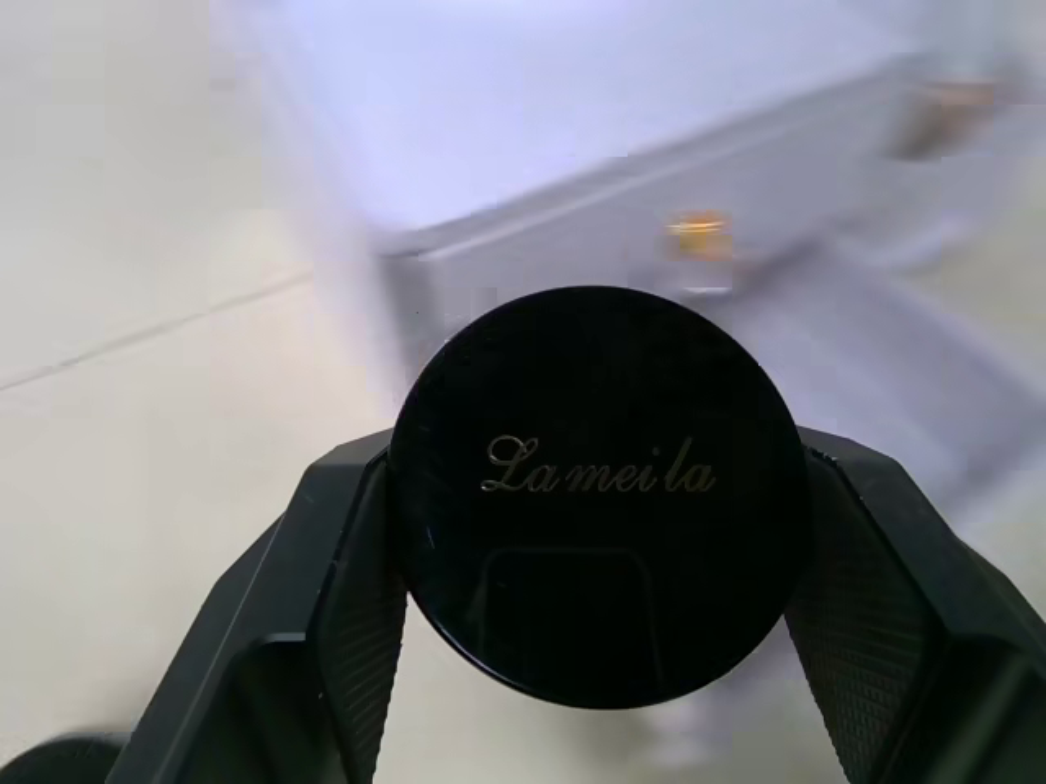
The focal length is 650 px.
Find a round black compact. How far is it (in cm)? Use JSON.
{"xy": [600, 494], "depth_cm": 7.5}
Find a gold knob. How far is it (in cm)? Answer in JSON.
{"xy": [703, 232], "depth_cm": 17.3}
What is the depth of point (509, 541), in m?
0.075
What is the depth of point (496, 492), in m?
0.076
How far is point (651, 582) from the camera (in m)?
0.074
